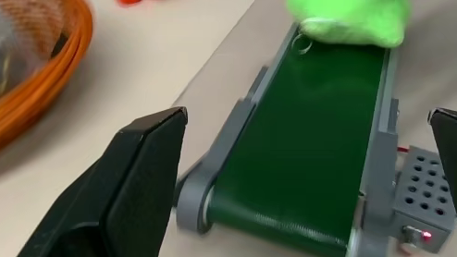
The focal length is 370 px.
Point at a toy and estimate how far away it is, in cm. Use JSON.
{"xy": [348, 7], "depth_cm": 27.4}
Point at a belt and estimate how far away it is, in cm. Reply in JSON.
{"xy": [303, 152], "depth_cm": 22.3}
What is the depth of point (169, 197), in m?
0.09
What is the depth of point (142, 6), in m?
0.50
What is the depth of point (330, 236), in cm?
18.4
